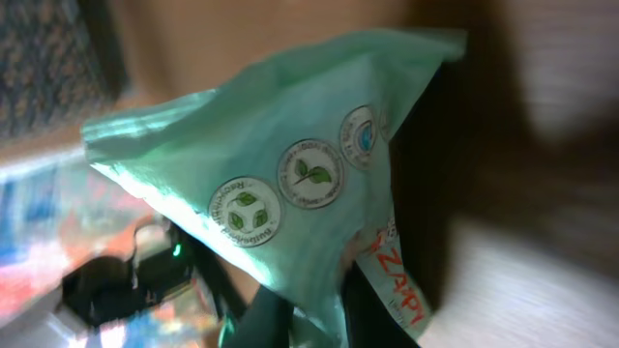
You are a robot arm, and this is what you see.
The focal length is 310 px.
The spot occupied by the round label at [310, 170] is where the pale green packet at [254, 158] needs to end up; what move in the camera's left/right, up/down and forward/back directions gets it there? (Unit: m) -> 0.014 metres right / 0.003 metres down / 0.000 metres forward
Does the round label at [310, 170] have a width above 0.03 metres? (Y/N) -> N
